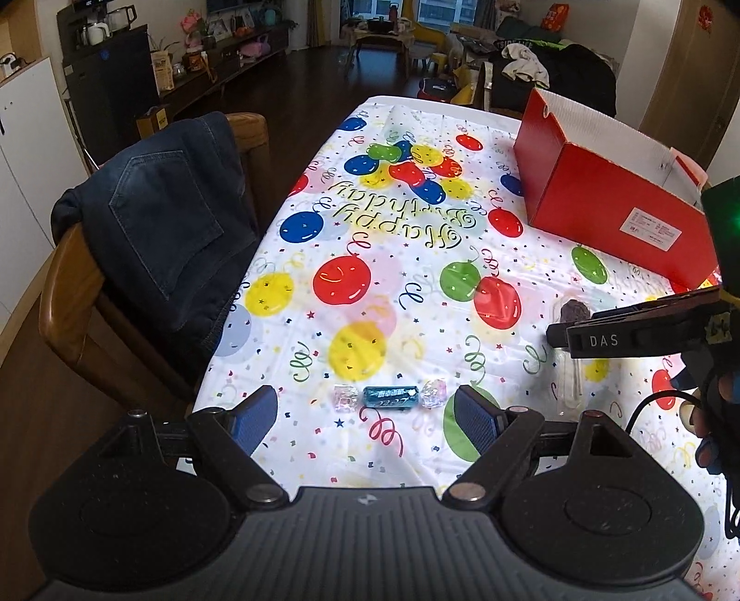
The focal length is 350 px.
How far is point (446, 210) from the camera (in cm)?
33.9
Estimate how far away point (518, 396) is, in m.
0.222
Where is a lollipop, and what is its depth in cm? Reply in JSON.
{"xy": [573, 310], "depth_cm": 26.4}
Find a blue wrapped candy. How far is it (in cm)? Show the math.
Location: (389, 396)
Endpoints: (362, 398), (419, 398)
Span in pixels = 419 − 362 = 57 px
Real span ≈ 3.6 cm
Distance from the camera = focal length × real span ÷ span in pixels = 350 × 3.6 ÷ 57 = 22.1 cm
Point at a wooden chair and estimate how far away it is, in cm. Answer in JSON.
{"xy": [74, 296], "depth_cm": 25.5}
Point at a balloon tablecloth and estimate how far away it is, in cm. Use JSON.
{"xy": [379, 277], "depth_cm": 27.8}
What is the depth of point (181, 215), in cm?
38.9
